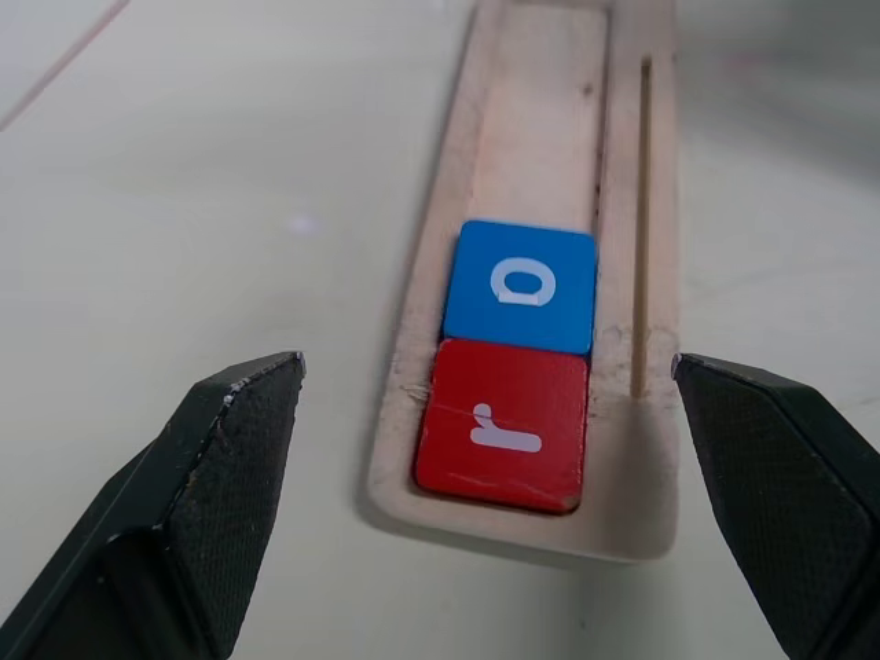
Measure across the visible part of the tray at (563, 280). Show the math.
Actual span ≈ 6.0 cm
Endpoints: (409, 279), (680, 281)
Span in the image = √((680 - 409)² + (281 - 279)²) = 271 px
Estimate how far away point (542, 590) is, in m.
0.093
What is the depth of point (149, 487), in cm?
5.9
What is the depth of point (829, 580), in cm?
6.2
